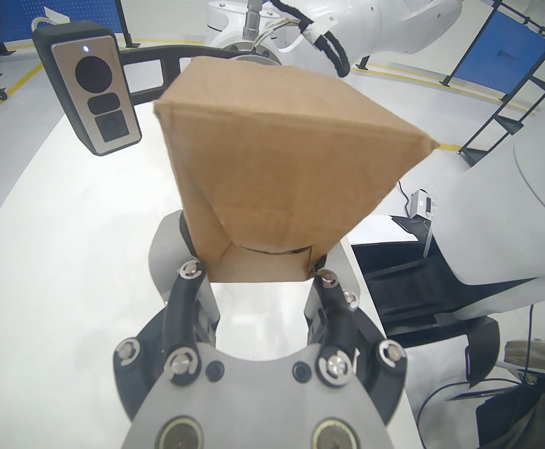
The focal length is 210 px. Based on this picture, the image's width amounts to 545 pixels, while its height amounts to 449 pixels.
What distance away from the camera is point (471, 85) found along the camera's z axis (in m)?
2.866

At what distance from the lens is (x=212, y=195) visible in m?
0.066

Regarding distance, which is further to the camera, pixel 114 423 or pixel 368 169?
pixel 114 423

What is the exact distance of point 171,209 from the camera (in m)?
0.348

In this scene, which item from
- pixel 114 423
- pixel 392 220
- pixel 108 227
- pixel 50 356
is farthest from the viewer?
pixel 392 220

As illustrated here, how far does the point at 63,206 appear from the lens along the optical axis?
319 mm

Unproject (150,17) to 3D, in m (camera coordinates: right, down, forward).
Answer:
(-1.193, -2.293, 2.006)

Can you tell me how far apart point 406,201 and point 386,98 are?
1618 millimetres

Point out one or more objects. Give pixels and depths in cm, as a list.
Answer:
- carton [276,170]: 6.0 cm
- tabletop [73,264]: 27.4 cm

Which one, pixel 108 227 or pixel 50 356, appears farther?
pixel 108 227

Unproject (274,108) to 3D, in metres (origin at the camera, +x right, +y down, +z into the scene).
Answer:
(0.004, -0.030, 0.051)

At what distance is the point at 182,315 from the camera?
0.072 meters

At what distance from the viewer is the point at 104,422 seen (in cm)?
19.0

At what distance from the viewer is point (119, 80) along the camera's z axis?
110 millimetres

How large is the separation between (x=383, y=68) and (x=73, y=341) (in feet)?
13.074

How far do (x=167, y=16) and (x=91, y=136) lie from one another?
3.080 meters

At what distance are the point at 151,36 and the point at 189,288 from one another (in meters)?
3.288

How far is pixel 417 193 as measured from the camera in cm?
131.6
